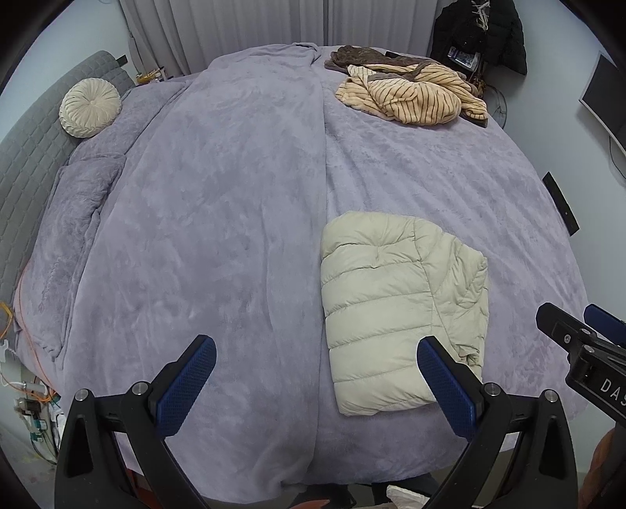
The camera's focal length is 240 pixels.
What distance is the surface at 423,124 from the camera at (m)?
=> 0.588 m
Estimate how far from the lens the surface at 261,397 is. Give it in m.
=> 0.313 m
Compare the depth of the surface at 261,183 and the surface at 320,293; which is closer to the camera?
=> the surface at 320,293
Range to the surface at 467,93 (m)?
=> 0.553 m
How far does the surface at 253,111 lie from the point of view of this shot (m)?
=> 0.587 m
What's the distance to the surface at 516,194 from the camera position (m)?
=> 0.458 m
